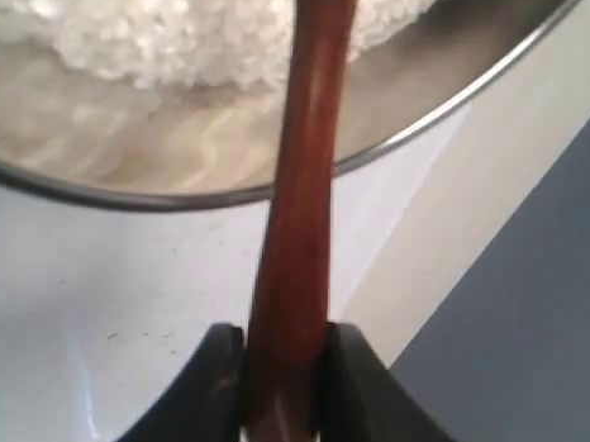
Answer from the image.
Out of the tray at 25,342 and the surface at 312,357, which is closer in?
the surface at 312,357
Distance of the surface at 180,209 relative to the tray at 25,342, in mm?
139 millimetres
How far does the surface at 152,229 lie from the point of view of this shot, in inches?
8.0 inches
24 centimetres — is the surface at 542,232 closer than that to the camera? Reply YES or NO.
NO
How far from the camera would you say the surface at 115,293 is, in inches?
8.6 inches
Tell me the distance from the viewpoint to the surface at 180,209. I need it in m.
0.101 metres
